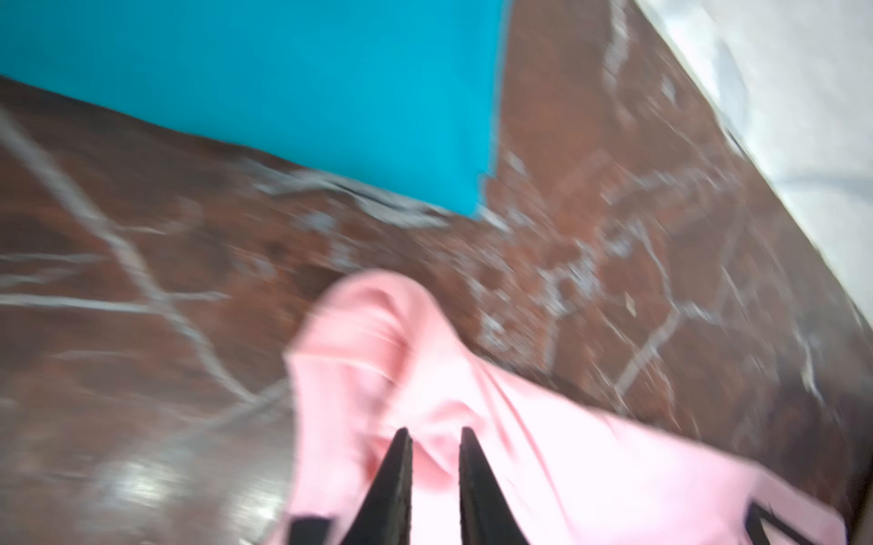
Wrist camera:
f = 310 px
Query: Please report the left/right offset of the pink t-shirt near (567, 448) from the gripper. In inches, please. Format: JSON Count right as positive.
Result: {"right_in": 3.4}
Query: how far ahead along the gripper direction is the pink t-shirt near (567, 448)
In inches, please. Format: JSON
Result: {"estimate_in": 2.5}
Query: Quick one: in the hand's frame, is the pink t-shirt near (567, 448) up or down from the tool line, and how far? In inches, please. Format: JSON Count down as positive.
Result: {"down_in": 3.7}
